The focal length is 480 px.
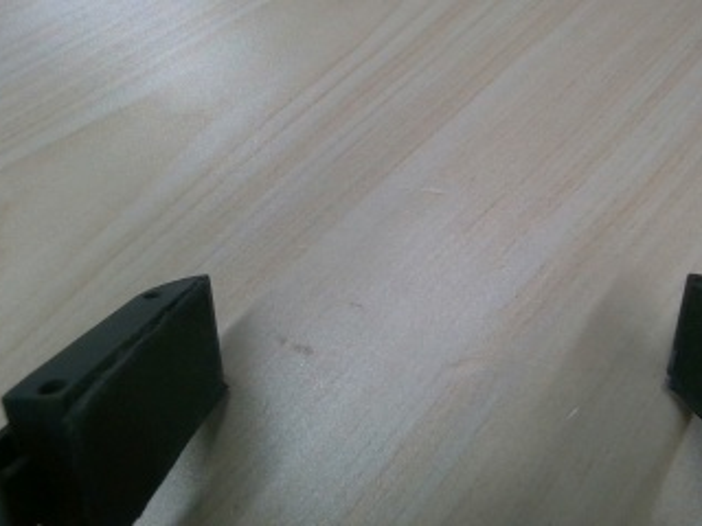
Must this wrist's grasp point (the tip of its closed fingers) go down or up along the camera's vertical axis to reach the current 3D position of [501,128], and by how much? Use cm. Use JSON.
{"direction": "up", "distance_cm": 4.4}

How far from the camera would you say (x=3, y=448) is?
2.23 inches

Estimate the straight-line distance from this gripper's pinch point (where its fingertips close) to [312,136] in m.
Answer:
0.05

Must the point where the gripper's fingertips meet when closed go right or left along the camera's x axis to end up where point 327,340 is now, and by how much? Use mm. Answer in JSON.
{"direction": "left", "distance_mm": 25}

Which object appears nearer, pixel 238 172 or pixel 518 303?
pixel 518 303

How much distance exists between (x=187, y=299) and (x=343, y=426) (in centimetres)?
3.9

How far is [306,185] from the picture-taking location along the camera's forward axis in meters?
0.12

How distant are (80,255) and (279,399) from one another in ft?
0.20

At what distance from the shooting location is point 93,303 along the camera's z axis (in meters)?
0.11

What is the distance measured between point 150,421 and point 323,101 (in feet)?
0.31

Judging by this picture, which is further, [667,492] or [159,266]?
[159,266]

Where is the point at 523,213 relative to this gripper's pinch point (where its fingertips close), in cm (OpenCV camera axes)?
(2.1, -2.0, 0.0)

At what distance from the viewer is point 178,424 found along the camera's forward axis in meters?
0.07

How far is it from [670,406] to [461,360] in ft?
0.14

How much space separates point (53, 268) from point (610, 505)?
0.13m

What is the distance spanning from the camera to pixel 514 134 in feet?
0.40

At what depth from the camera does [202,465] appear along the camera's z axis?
9.3 centimetres

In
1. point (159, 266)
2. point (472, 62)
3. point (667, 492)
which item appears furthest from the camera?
point (472, 62)

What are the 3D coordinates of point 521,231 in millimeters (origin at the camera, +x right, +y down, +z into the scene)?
(41, -8, 110)

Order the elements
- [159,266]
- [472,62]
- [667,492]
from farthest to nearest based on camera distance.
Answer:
1. [472,62]
2. [159,266]
3. [667,492]

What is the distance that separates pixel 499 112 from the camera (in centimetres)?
12.7

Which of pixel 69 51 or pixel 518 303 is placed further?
pixel 69 51

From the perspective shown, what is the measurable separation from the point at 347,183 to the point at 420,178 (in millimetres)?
18

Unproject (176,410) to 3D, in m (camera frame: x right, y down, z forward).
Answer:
(-0.026, 0.022, 0.075)

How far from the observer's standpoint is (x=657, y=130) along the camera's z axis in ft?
0.40

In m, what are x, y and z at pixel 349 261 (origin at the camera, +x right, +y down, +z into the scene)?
(0.000, 0.000, 0.110)

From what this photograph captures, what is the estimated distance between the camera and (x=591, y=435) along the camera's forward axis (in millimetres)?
89
